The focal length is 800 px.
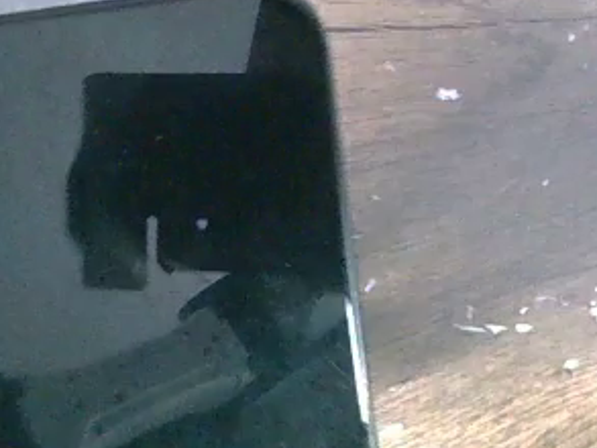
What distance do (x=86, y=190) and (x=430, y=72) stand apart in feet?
0.443

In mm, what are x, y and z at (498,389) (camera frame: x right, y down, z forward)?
(68, 56, 286)

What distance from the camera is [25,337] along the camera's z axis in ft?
0.408

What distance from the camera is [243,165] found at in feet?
0.408

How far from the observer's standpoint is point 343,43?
207 mm

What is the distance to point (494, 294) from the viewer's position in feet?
0.892

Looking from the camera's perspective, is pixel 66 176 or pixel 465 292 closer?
pixel 66 176

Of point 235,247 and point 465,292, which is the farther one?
point 465,292

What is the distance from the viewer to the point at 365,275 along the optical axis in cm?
23.2

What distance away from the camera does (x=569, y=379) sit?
31.4 cm

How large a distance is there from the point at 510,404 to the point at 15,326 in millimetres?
212

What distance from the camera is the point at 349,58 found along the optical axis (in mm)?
209

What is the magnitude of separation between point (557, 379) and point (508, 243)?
6.9cm

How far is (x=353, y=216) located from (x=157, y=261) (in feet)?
0.346

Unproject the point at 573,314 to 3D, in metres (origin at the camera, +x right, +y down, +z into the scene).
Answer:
(0.101, 0.033, 0.305)

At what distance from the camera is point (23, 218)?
0.393 ft

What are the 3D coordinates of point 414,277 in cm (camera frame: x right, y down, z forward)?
(3.5, 1.6, 24.6)

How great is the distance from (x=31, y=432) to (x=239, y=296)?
1.59 inches

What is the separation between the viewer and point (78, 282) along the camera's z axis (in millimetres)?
124

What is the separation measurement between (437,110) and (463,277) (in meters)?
0.058
